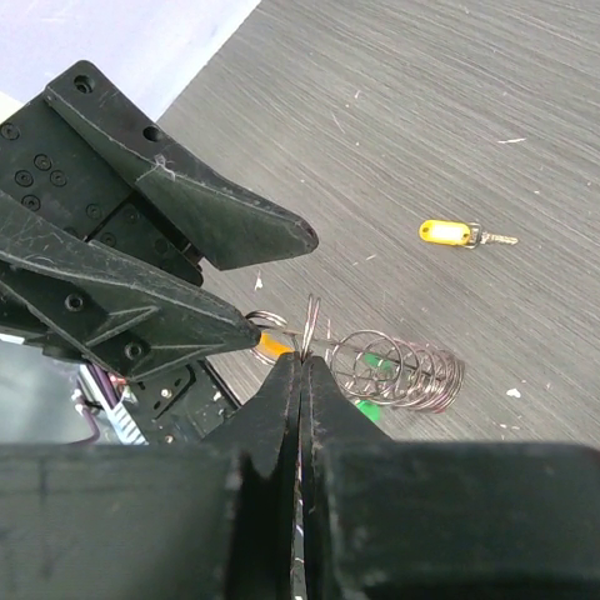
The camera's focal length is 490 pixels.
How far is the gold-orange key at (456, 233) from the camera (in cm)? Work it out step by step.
Actual span ≈ 8.8 cm
Endpoints: (420, 231), (517, 239)
Apparent span = sqrt((517 - 420)^2 + (239 - 231)^2) = 97 px
Depth = focal length * actual span / apparent span = 490 * 8.8 / 97 = 44.5 cm
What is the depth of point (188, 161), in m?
0.19
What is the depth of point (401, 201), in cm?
49.8
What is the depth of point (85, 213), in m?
0.20
